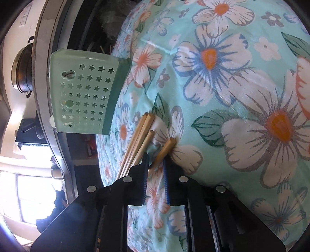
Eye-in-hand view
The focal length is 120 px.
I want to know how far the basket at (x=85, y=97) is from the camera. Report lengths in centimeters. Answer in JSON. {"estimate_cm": 17.9}
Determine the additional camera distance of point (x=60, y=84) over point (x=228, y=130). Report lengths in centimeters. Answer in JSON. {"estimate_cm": 7.8}
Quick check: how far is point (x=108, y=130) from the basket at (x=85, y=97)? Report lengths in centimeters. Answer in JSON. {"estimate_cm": 10.1}
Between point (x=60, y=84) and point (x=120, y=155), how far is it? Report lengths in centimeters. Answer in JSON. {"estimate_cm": 16.1}
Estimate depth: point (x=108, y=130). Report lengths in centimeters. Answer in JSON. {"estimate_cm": 25.8}
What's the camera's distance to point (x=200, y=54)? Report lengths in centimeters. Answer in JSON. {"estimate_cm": 7.3}
